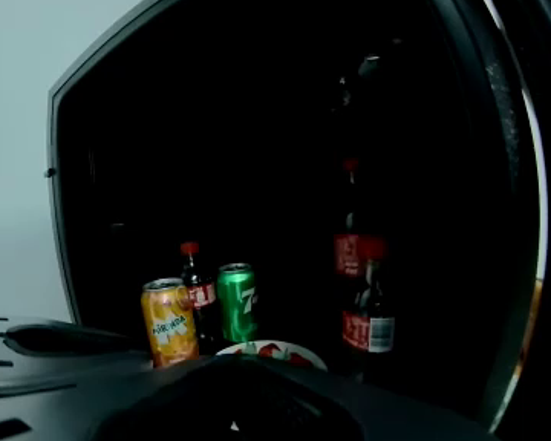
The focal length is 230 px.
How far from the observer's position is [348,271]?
0.23 meters

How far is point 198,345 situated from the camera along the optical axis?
0.25m

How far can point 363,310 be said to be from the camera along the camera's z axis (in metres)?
0.17

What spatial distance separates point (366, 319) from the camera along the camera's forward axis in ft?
0.55

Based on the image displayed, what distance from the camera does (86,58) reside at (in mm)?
141
